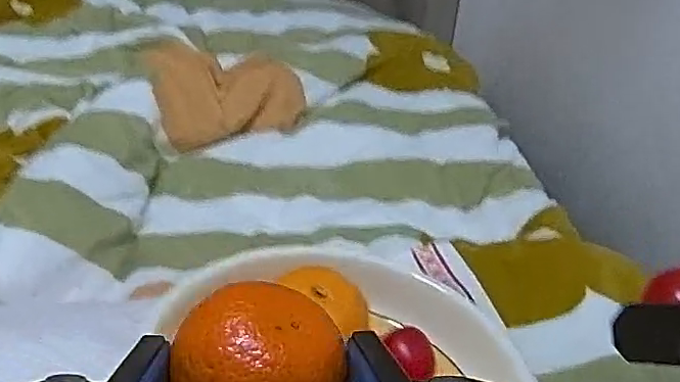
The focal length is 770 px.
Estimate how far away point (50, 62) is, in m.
1.012
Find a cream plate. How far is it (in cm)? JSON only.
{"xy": [467, 336], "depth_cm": 40.7}
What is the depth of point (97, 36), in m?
1.094
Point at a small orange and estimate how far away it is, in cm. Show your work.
Position in the image: (258, 360)
Edges: (169, 362), (345, 374)
Size in pixels = sqrt((345 - 169)^2 + (374 - 362)^2) = 176 px
Physical size: about 3.2 cm
Depth = focal length * physical size / size in pixels = 770 * 3.2 / 176 = 14.0 cm
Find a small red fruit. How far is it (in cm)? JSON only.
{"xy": [672, 286], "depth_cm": 21.5}
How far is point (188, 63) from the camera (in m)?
0.991
